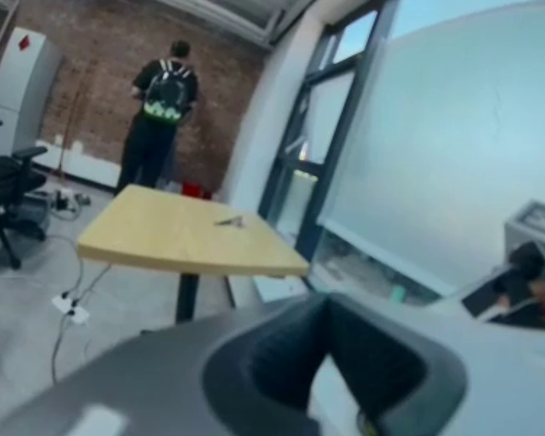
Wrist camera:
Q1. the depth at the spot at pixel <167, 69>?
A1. 5.9 feet

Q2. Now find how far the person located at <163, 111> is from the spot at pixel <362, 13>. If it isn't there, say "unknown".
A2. 6.8 feet

